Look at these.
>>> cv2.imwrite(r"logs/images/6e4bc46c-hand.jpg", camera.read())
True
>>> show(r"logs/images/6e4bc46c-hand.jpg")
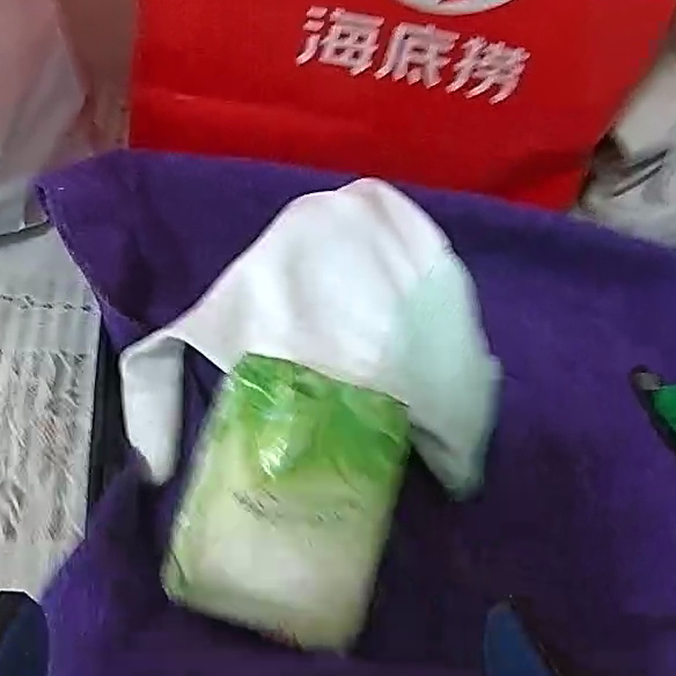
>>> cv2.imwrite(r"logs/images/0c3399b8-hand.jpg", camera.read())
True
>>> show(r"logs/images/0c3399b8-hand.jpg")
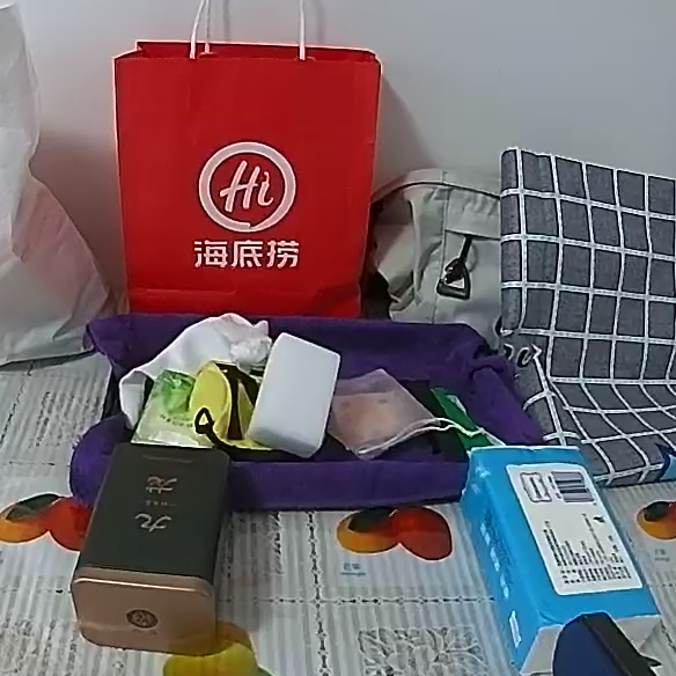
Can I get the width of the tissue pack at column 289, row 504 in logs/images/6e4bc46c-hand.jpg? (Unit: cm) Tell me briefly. Measured across, the tissue pack at column 289, row 504 in logs/images/6e4bc46c-hand.jpg comes to 5.9 cm.
